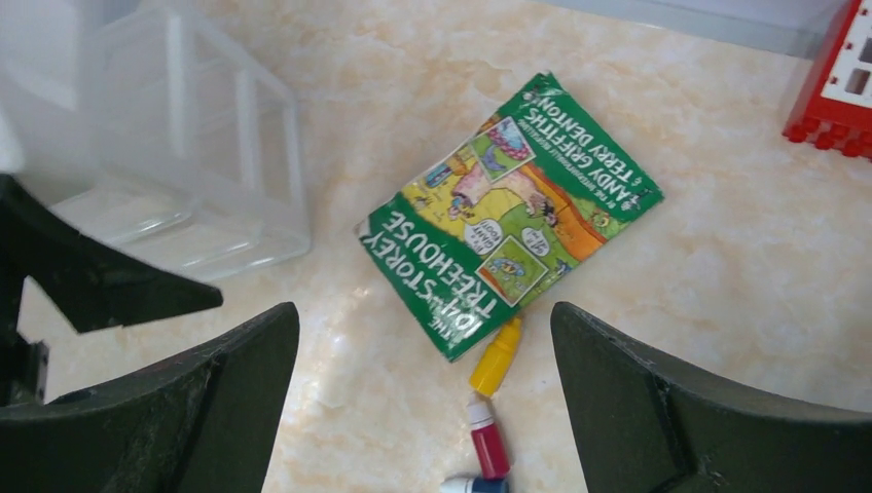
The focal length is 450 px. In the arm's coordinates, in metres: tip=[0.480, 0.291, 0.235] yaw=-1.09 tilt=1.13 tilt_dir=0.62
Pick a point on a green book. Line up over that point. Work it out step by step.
Green book: at (485, 230)
Spot straight below the gripper: (502, 338)
Error right in the picture ~ -0.008 m
Error up in the picture ~ 0.078 m
Picture right, in the arm's axes = (cos(yaw), sin(yaw)) = (cos(-1.09), sin(-1.09)) = (0.462, -0.887)
Picture up, in the arm's axes = (-sin(yaw), cos(yaw)) = (0.887, 0.462)
Move = error right * picture right + error up * picture up = -0.008 * (0.462, -0.887) + 0.078 * (0.887, 0.462) = (0.065, 0.043) m
Goal = tip + move = (0.480, 0.291) + (0.065, 0.043) = (0.545, 0.334) m
Length of the move = sqrt(0.065**2 + 0.043**2) = 0.078 m
Lined up already (within 0.02 m)? 0.078 >= 0.02, so no
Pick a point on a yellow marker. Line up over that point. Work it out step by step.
Yellow marker: at (495, 364)
Spot straight below the gripper: (502, 338)
Error right in the picture ~ -0.006 m
Error up in the picture ~ -0.020 m
Picture right, in the arm's axes = (cos(yaw), sin(yaw)) = (cos(-1.09), sin(-1.09)) = (0.462, -0.887)
Picture up, in the arm's axes = (-sin(yaw), cos(yaw)) = (0.887, 0.462)
Move = error right * picture right + error up * picture up = -0.006 * (0.462, -0.887) + (-0.020) * (0.887, 0.462) = (-0.021, -0.004) m
Goal = tip + move = (0.480, 0.291) + (-0.021, -0.004) = (0.459, 0.287) m
Length of the move = sqrt((-0.021)**2 + (-0.004)**2) = 0.021 m
Lined up already (within 0.02 m)? 0.021 >= 0.02, so no
